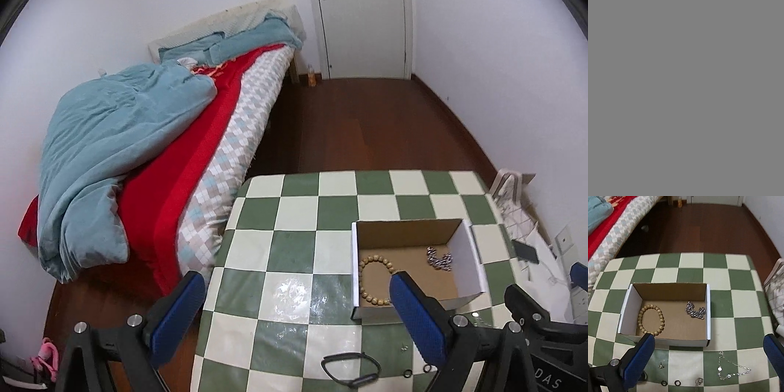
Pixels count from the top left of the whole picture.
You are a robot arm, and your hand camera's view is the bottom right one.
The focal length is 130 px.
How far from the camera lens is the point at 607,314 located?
12.91 inches

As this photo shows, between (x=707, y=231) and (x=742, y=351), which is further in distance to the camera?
(x=707, y=231)

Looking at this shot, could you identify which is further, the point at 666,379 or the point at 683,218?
the point at 683,218

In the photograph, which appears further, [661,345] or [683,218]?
[683,218]

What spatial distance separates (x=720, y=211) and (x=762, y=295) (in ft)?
5.760

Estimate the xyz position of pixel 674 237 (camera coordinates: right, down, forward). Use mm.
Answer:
(-133, -557, 1220)

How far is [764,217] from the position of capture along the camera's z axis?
1.113 meters

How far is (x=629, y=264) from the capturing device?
426mm

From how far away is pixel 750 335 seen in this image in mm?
265

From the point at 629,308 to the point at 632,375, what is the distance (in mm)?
220

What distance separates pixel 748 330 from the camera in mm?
272

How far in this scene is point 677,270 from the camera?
1.273ft

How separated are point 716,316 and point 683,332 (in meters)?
0.087

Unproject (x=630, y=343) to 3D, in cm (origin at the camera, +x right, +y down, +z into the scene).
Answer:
(-13.9, 11.6, 28.1)

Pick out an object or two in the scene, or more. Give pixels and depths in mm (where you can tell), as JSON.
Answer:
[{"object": "stud", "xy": [661, 365], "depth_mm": 249}, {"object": "silver chain bracelet", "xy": [695, 312]}, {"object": "wooden bead bracelet", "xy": [651, 320]}, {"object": "thin silver necklace", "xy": [732, 368]}, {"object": "open cardboard box", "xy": [631, 305], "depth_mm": 281}, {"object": "green-and-white checked table", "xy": [741, 329], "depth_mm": 276}]

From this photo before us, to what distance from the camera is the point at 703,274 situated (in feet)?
1.214

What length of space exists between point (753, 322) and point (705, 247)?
94.9cm

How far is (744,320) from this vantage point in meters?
0.286
